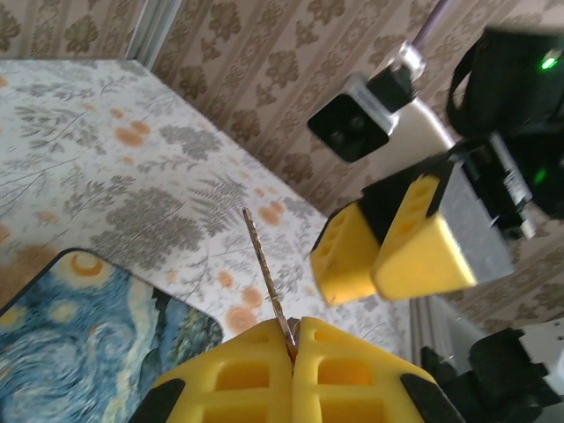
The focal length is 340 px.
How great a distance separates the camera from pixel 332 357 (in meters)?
0.071

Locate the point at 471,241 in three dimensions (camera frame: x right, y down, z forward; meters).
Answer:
(0.081, 0.013, 0.148)

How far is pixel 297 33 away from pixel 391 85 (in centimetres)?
50.4

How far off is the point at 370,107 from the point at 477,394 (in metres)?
0.417

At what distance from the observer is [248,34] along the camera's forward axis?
645 millimetres

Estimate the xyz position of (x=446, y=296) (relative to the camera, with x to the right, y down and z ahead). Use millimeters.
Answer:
(348, 182, 737)

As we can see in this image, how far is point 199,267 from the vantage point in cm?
39.7

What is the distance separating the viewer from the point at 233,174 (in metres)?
0.587

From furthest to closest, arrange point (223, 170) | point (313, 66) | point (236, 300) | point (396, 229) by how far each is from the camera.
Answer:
point (313, 66) > point (223, 170) > point (236, 300) > point (396, 229)

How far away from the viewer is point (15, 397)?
16.5cm

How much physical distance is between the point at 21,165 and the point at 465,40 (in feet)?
2.122

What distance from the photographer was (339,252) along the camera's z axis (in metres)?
0.190

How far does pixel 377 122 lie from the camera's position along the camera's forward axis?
0.639ft

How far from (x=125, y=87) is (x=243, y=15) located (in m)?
0.254

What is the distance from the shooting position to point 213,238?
1.463 feet

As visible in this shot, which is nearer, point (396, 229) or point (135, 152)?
point (396, 229)

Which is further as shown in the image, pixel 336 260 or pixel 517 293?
pixel 517 293
